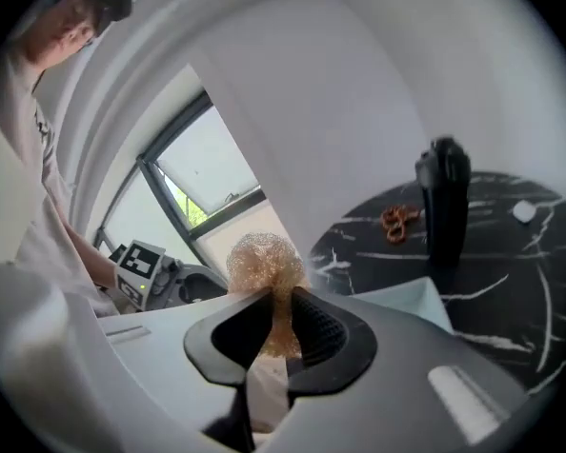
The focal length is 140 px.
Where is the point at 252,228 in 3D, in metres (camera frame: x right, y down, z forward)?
(-0.277, 0.022, 1.270)

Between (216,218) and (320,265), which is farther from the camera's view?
(216,218)

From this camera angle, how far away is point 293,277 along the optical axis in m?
0.11

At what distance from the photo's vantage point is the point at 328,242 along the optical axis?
1.533 ft

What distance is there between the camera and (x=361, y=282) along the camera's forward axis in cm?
27.9

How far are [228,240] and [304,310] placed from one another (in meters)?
1.35

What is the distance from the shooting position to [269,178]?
74.0 centimetres

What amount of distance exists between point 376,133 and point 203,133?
1.32 metres

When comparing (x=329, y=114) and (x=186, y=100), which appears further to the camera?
(x=186, y=100)

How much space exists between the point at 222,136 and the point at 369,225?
1.29 meters

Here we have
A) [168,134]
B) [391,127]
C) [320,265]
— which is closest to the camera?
[320,265]

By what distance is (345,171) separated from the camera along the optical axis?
0.71 m

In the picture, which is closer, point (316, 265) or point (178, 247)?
point (316, 265)

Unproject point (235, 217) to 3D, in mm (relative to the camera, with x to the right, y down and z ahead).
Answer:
(-412, -77, 1220)

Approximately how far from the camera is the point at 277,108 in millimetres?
596

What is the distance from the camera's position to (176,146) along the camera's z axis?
1.06 metres

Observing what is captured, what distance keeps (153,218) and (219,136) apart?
94.2cm

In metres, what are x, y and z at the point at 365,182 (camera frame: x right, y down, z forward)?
(0.463, -0.244, 0.723)

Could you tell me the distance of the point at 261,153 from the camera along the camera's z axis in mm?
691

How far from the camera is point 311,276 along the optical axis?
0.38 metres

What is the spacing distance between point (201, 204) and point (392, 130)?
5.704 ft

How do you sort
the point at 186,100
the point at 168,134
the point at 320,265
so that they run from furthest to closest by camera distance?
1. the point at 168,134
2. the point at 186,100
3. the point at 320,265

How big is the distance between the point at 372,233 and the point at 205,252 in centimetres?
146.8
